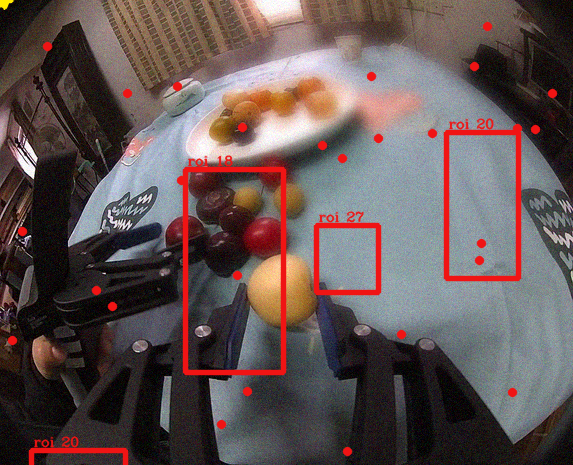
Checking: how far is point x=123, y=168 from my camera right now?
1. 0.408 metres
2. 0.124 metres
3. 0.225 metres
1.
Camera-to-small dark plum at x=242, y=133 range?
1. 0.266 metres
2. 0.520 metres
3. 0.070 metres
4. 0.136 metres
1.
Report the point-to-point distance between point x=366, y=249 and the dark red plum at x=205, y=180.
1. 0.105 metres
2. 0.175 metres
2.
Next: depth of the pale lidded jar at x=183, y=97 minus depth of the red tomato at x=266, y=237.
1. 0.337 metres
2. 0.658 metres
1.
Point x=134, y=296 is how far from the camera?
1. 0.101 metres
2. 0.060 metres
1.
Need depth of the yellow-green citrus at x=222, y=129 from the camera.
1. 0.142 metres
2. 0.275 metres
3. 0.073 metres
2.
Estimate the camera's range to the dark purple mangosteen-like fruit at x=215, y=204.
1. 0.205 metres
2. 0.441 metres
1.
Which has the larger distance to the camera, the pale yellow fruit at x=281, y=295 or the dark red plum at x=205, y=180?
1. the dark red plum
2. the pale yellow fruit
1.
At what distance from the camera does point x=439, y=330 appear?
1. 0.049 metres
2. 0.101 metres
2.
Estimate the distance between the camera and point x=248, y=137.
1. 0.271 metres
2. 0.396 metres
1.
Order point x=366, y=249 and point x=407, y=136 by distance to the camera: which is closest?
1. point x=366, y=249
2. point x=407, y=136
1.
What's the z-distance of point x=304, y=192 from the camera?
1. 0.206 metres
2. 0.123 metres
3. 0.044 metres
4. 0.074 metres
1.
